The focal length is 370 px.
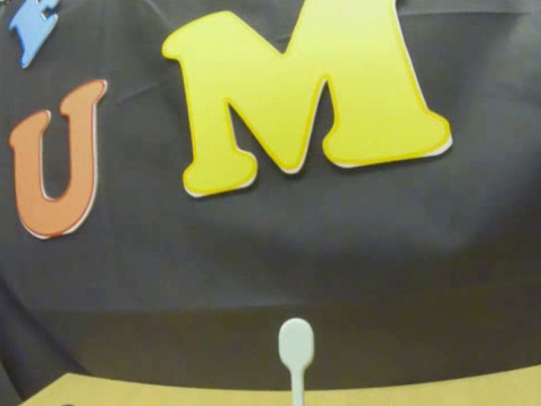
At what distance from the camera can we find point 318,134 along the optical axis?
434 mm

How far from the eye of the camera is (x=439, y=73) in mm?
387

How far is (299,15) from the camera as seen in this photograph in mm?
438

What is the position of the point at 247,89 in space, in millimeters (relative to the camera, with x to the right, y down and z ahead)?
(-30, -168, 460)

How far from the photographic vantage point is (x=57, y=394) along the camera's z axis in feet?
1.848

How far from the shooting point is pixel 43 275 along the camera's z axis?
605 millimetres

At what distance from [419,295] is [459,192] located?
148 mm

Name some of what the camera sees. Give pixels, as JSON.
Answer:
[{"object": "toothbrush", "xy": [296, 360]}]

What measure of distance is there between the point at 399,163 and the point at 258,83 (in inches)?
8.13

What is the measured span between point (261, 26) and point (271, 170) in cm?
22.9

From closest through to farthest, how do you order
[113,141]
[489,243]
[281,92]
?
[489,243] < [281,92] < [113,141]

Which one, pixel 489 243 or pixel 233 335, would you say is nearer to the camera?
pixel 489 243

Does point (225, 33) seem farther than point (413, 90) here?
Yes

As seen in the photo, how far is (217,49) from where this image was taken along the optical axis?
0.474 meters

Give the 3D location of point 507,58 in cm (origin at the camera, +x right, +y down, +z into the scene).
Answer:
(27.2, -22.1, 35.9)

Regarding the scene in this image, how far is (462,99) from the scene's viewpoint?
0.380 m

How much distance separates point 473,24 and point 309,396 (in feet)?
1.990

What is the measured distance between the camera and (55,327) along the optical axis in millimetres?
607
